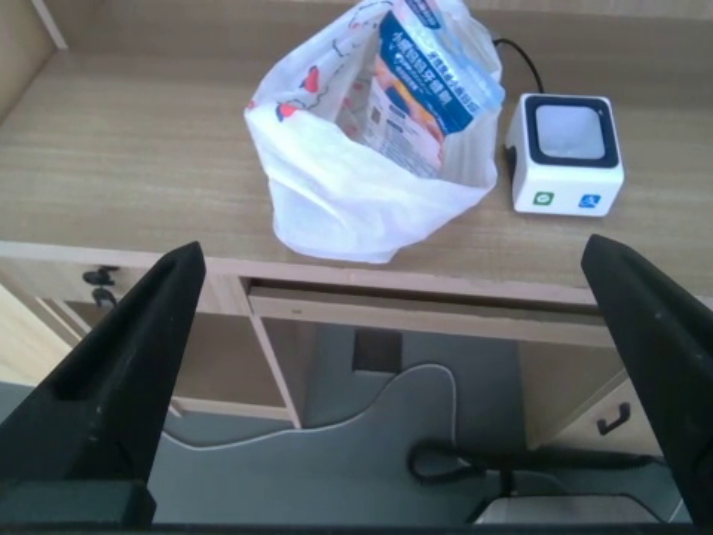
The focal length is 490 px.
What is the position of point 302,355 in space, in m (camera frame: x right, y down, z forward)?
(-0.112, 0.181, 0.998)

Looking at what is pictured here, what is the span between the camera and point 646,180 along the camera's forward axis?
1.794ft

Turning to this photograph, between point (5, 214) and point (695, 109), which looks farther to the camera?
point (695, 109)

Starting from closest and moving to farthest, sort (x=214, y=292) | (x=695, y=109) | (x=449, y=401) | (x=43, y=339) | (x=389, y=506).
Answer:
(x=214, y=292), (x=695, y=109), (x=43, y=339), (x=389, y=506), (x=449, y=401)

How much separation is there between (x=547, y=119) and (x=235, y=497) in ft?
3.01

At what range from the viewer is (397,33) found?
1.450 feet

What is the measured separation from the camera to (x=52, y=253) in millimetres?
490

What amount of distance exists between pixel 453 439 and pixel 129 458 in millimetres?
1069

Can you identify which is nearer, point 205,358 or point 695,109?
point 695,109

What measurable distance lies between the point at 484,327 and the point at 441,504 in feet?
1.96

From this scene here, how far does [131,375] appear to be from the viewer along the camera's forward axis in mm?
87

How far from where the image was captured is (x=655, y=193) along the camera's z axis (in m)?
0.54

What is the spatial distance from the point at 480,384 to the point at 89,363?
1.13 meters

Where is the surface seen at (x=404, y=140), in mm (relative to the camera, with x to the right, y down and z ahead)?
(44, -118, 465)

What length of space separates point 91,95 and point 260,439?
757mm

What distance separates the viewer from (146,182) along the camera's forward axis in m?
0.53

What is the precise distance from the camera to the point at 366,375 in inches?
45.26

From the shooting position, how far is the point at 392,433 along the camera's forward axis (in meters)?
1.08

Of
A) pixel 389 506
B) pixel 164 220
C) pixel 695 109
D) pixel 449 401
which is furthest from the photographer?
pixel 449 401

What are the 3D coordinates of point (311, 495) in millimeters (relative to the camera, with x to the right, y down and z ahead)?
(-95, 473, 1008)

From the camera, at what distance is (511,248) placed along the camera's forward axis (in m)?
0.49

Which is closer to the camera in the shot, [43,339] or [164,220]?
[164,220]

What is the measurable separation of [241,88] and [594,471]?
103.6 centimetres
